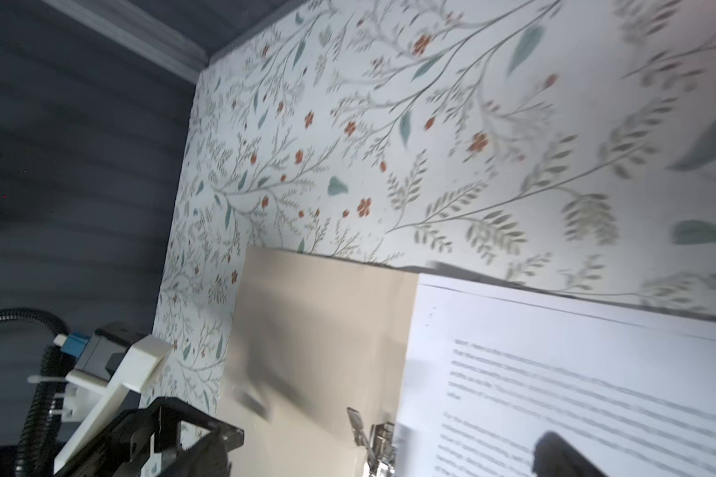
[request] Starting at the middle of the photo, does the path to the page at (702, 411) head away from or towards the right border?
[reply] towards
[request] Are both of these false from the camera's view: 'the tan folder at (322, 314) is right of the gripper' and 'the gripper is left of the tan folder at (322, 314)'?
[reply] yes
[request] Is this statement true or false: the page at (702, 411) is not to the left of the tan folder at (322, 314)?
[reply] true
[request] Imagine walking toward the camera from a point far beyond both objects along its line of sight. Which would you reach first, the page at (702, 411) or the tan folder at (322, 314)?
[reply] the tan folder
